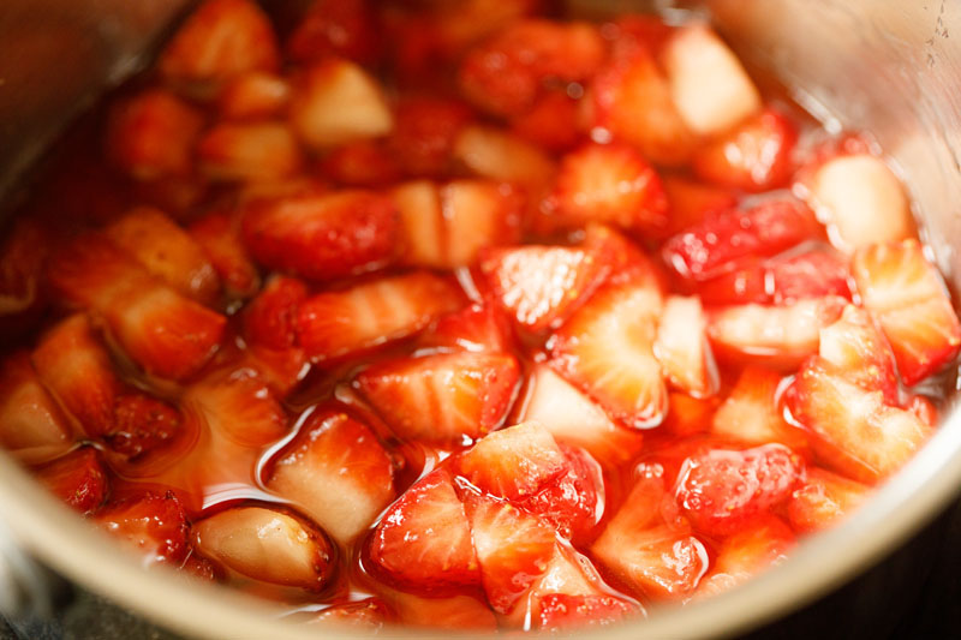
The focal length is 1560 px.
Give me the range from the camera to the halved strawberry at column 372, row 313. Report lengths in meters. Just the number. 0.261
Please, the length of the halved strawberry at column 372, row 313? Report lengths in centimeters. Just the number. 2.8
